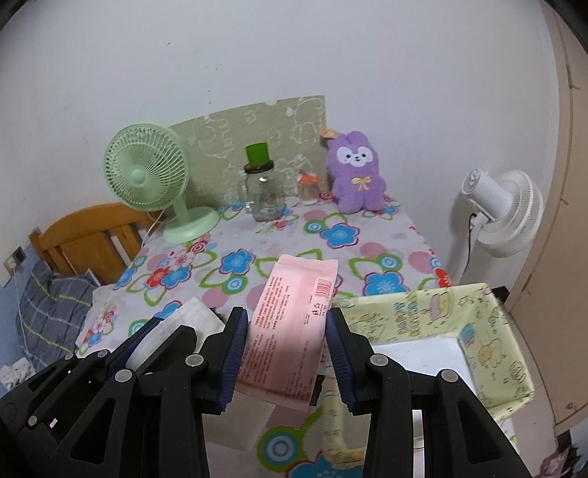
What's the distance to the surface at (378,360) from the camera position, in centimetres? 7.3
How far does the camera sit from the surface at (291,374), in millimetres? 95
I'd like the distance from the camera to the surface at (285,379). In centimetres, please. 9.3
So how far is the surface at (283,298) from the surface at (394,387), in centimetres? 7.5
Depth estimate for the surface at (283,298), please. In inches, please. 4.9
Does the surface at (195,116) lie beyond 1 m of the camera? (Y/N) N
